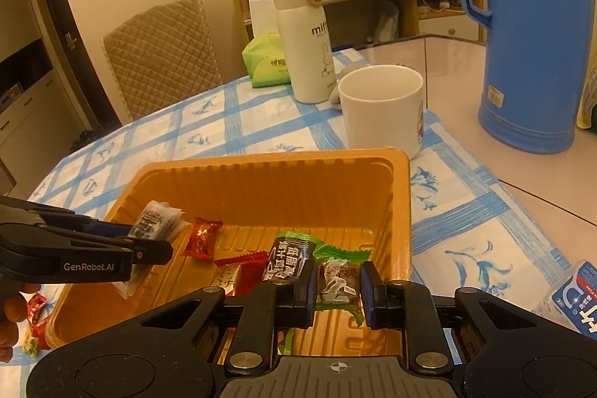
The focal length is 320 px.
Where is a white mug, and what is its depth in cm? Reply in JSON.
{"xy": [381, 107], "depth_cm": 27.2}
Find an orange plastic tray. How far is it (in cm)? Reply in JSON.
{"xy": [271, 188], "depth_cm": 27.2}
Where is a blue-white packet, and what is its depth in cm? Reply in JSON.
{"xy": [594, 306], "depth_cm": 15.2}
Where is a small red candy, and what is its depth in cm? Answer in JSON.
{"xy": [202, 238], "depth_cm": 27.4}
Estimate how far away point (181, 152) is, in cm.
43.1
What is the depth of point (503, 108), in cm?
31.3
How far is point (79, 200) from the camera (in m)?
0.40
